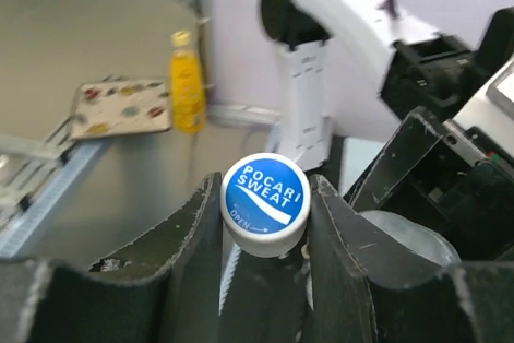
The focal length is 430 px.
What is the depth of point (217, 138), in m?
0.937
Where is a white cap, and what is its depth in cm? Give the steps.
Position in the image: (265, 190)
Edges: (265, 153), (265, 257)
Size in the image = 257 - 153 = 104 px
True size ≈ 3.4 cm
Distance from the camera = focal length · true size / size in the image = 430 · 3.4 / 104 = 14.1 cm
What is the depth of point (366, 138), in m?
1.007
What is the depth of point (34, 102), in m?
1.118
